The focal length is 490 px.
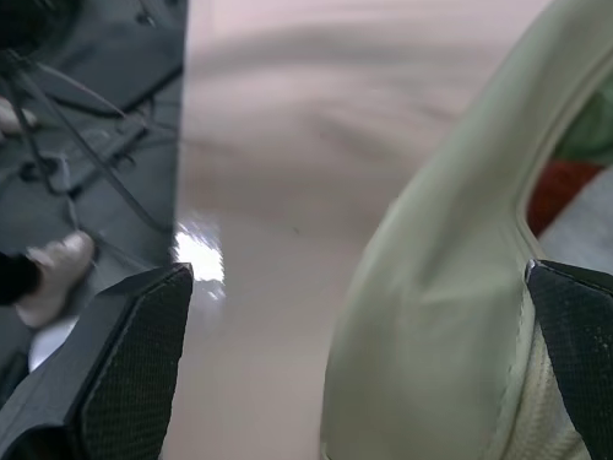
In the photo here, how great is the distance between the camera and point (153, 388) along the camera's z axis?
0.254 feet

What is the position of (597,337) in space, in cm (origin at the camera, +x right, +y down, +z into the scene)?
(4.7, 1.7, 7.7)

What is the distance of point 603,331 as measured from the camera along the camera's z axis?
0.07 meters

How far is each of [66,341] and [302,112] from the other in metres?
0.33

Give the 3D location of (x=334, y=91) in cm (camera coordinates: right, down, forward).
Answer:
(2.2, -11.1, 38.9)

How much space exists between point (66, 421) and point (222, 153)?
1.015 feet

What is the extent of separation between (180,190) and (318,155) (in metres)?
0.10

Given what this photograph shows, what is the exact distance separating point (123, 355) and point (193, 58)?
427 millimetres

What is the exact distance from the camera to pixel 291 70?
0.42 m

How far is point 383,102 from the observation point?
1.221ft

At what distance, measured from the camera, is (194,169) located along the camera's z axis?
34.6 centimetres

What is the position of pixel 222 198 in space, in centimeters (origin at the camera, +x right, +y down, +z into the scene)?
(-5.6, -2.1, 32.5)

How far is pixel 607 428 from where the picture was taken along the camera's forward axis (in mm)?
74

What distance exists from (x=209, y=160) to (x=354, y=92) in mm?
128

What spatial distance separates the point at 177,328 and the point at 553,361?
2.84 inches

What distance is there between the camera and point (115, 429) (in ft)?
0.21

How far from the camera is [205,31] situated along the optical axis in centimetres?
48.1

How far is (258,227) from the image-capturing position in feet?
1.00
